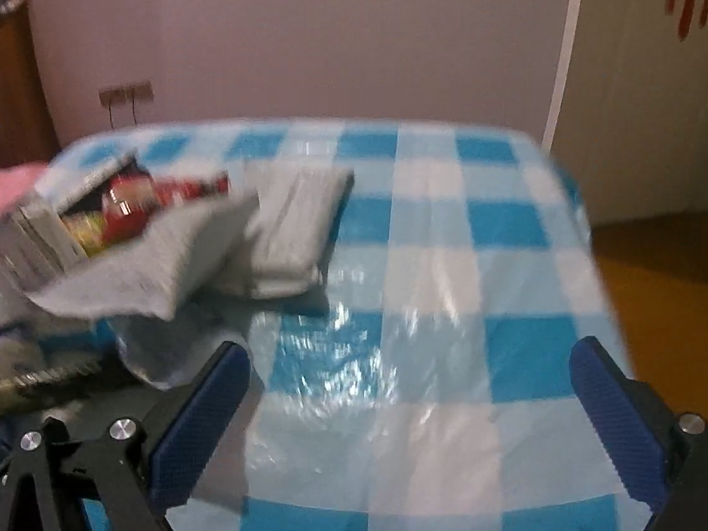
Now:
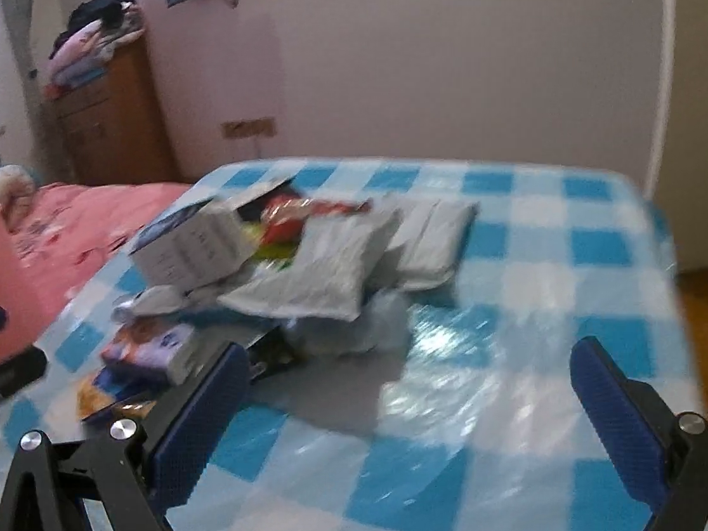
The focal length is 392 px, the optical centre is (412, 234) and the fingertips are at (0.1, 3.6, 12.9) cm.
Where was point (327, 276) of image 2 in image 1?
[150, 269]
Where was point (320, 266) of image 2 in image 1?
[145, 258]
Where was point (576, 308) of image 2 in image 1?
[483, 304]
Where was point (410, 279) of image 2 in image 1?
[267, 277]
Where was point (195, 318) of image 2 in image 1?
[19, 325]
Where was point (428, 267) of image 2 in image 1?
[288, 260]
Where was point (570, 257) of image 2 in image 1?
[468, 237]
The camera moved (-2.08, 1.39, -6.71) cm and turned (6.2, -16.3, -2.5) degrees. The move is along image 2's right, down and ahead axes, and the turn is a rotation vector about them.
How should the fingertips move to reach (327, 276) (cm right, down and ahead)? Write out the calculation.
In image 1: (150, 269)
Lens distortion: too large to triangulate
Estimated depth ~ 23.2 cm
Right of the camera = (x - centre x) * depth / focal length = (327 - 412) * 23.2 / 392 = -5.0 cm
Down from the camera = (y - centre y) * depth / focal length = (276 - 234) * 23.2 / 392 = 2.5 cm
From the fingertips = (right, down, depth) - fingertips = (-5.0, 2.5, 23.2) - (0.1, 3.6, 12.9) = (-5.1, -1.1, 10.3) cm
Between the fingers? no
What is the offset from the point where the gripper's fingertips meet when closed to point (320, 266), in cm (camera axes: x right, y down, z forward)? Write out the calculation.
In image 1: (145, 258)
Lens distortion: too large to triangulate
Estimated depth ~ 23.8 cm
Right of the camera = (x - centre x) * depth / focal length = (320 - 412) * 23.8 / 392 = -5.6 cm
Down from the camera = (y - centre y) * depth / focal length = (266 - 234) * 23.8 / 392 = 1.9 cm
From the fingertips = (right, down, depth) - fingertips = (-5.6, 1.9, 23.8) - (0.1, 3.6, 12.9) = (-5.7, -1.7, 10.9) cm
Between the fingers? no
